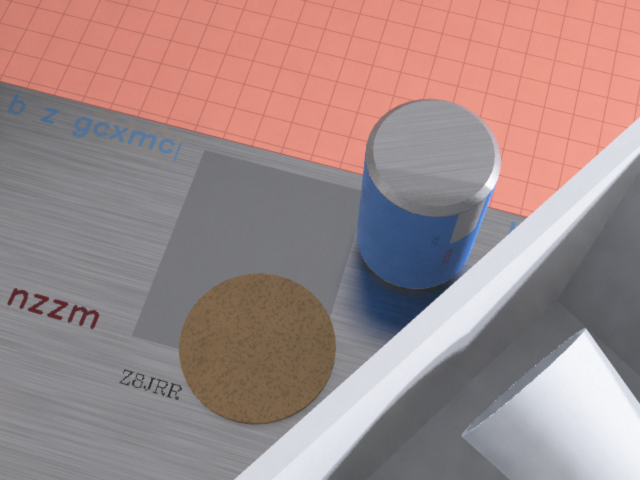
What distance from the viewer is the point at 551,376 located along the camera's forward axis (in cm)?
38.8

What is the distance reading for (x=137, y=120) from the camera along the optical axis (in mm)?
654

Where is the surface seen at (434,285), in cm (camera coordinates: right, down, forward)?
(7.1, 2.8, 59.9)

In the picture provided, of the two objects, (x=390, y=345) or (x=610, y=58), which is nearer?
(x=390, y=345)

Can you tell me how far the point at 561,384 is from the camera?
388 millimetres

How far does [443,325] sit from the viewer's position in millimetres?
363

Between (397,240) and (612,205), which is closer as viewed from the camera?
(612,205)

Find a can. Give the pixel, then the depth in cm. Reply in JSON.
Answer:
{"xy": [425, 191], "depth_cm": 50.9}

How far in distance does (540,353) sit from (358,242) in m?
0.131

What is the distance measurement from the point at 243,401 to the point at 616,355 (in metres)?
0.228

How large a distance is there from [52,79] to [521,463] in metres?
1.535

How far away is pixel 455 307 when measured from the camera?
0.364 meters

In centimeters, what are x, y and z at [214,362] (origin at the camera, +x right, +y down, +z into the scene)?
(-6.4, 7.4, 57.8)

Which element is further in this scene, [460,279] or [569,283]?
[569,283]

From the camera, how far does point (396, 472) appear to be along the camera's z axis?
21.76 inches

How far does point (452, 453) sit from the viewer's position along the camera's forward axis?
1.830ft

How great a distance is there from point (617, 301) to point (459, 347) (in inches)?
5.88

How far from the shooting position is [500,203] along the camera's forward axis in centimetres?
166.8
